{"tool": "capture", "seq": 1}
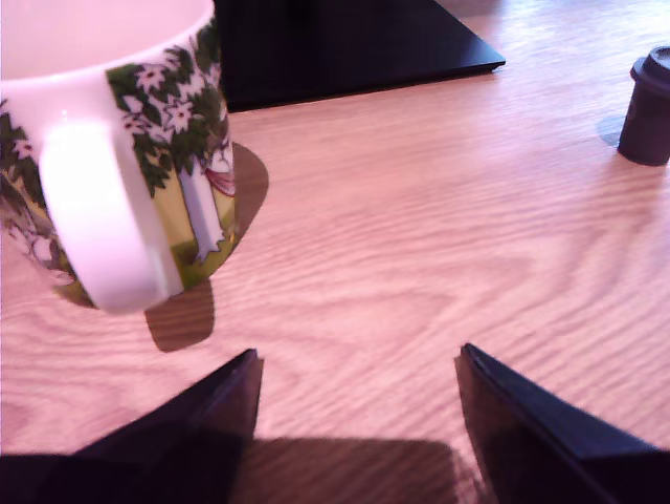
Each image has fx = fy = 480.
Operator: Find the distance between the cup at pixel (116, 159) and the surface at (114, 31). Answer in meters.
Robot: around 0.088m
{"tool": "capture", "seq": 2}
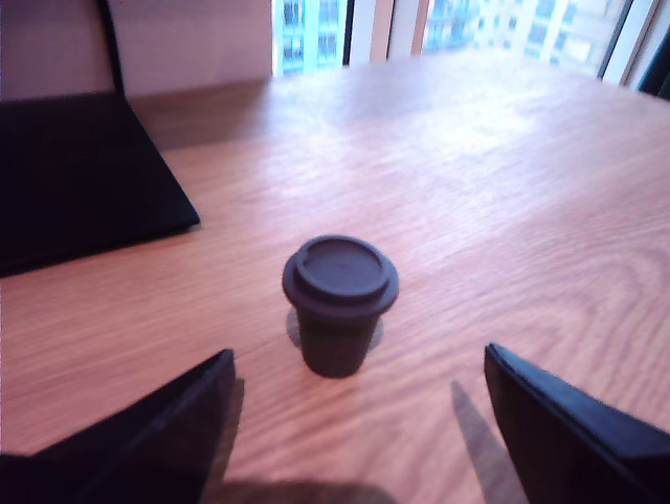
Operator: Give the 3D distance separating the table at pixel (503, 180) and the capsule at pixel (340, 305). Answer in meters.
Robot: around 0.197m
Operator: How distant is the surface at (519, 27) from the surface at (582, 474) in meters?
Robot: around 2.336m
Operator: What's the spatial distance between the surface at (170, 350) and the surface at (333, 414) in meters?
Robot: around 0.062m
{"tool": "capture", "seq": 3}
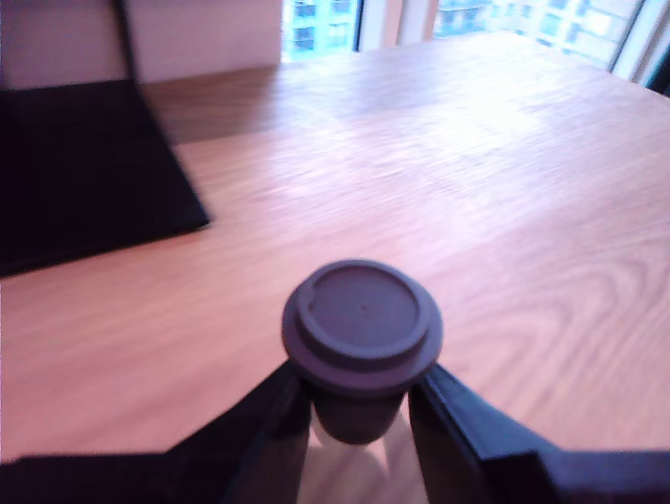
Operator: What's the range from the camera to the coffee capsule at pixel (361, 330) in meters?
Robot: around 0.100m
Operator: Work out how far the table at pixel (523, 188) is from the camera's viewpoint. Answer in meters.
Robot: around 0.305m
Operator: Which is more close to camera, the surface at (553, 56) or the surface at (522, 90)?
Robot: the surface at (522, 90)
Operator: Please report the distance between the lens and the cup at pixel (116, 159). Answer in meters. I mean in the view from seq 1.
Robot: around 0.104m
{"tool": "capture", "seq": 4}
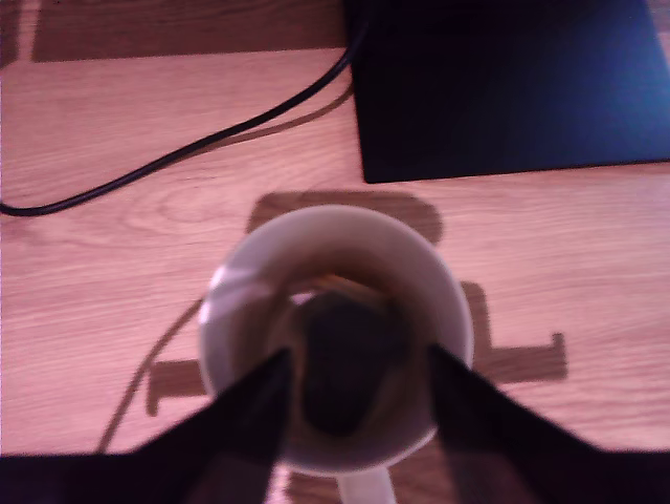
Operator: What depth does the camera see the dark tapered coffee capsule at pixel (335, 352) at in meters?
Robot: around 0.213m
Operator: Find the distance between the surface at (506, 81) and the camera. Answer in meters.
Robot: around 0.266m
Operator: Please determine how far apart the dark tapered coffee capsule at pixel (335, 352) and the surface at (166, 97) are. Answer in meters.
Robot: around 0.171m
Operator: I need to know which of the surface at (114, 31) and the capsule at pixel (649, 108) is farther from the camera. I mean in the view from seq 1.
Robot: the capsule at pixel (649, 108)
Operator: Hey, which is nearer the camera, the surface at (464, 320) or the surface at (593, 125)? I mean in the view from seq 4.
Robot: the surface at (464, 320)
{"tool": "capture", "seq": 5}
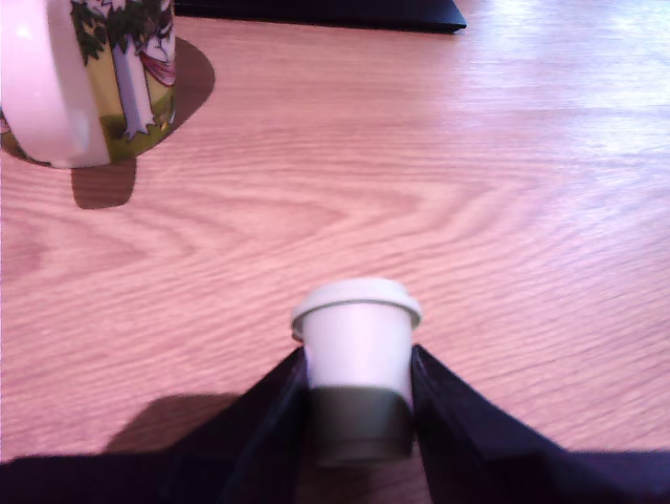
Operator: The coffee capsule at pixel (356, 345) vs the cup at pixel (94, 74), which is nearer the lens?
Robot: the coffee capsule
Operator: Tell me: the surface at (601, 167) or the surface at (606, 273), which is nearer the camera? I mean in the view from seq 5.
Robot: the surface at (606, 273)
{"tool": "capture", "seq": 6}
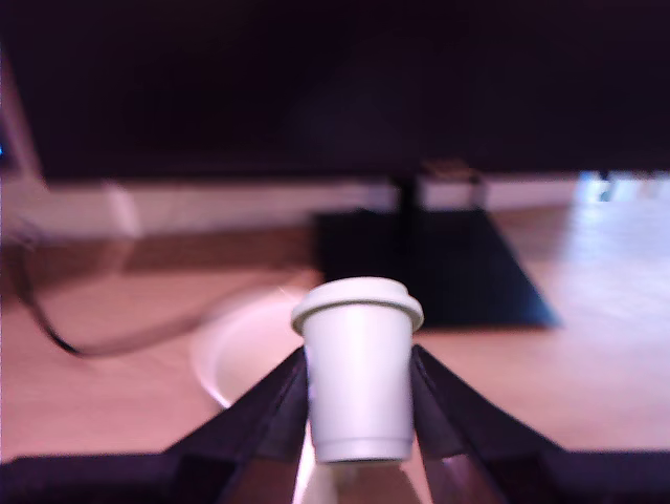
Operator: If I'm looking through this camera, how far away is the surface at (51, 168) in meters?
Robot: around 0.300m
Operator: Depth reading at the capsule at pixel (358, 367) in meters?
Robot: around 0.114m
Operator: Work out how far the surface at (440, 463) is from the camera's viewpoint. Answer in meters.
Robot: around 0.099m
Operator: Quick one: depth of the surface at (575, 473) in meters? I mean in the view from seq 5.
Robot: around 0.054m
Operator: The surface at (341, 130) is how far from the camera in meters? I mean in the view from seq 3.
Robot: around 0.343m
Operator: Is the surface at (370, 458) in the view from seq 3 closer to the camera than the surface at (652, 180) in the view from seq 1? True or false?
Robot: true
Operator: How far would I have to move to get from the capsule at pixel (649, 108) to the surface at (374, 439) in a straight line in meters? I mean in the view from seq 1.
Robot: around 0.175m
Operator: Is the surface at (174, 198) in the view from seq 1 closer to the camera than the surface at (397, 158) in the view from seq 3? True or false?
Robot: true
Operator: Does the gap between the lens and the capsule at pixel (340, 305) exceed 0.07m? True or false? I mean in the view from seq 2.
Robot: true
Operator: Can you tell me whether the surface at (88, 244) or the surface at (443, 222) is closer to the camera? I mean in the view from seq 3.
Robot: the surface at (88, 244)
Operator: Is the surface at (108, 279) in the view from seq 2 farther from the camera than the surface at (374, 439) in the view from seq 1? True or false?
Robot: true
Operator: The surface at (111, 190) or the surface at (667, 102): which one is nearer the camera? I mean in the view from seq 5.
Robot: the surface at (111, 190)
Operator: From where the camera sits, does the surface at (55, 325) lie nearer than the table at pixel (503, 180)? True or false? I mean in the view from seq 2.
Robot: true
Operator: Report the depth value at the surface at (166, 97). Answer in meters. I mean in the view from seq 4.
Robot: around 0.267m
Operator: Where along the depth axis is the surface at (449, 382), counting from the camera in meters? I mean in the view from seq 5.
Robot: around 0.105m
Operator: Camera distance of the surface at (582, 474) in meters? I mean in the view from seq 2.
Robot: around 0.087m
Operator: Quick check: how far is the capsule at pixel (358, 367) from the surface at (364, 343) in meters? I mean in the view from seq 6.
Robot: around 0.006m
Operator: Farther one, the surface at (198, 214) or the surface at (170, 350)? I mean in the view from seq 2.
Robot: the surface at (198, 214)
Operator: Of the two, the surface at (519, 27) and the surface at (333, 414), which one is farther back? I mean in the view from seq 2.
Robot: the surface at (519, 27)
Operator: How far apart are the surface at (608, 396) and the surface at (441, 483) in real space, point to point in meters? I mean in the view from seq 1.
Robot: around 0.055m
